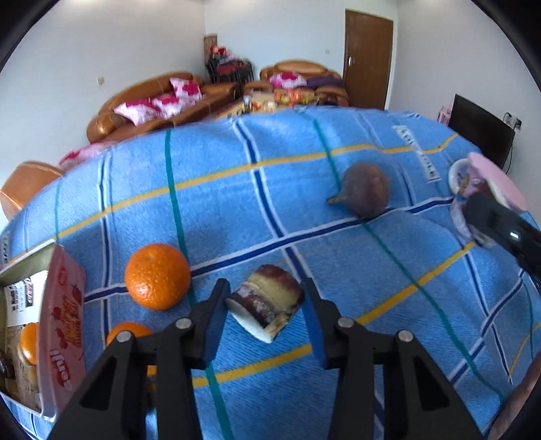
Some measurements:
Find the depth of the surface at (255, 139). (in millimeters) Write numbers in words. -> One hundred eighty-nine millimetres
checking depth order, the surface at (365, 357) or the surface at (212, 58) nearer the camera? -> The surface at (365, 357)
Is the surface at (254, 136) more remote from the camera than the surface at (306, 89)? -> No
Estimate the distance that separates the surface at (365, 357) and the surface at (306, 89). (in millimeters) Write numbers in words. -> Three thousand one hundred forty-one millimetres
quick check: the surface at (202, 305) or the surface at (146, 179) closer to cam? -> The surface at (202, 305)
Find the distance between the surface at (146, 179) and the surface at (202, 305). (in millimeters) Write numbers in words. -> One hundred forty-one millimetres
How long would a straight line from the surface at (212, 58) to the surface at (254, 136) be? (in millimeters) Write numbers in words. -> Three thousand eight hundred thirty-eight millimetres
